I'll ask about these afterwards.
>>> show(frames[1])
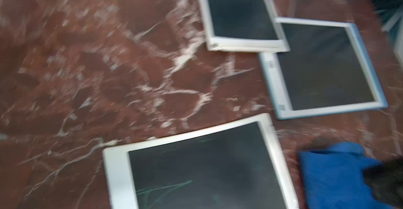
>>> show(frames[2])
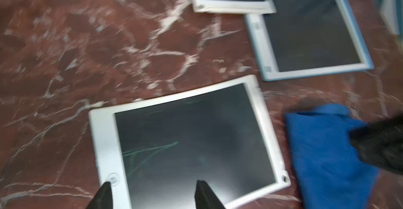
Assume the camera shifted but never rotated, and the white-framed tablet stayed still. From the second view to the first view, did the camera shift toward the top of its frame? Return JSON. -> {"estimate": "yes"}
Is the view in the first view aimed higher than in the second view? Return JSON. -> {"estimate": "yes"}
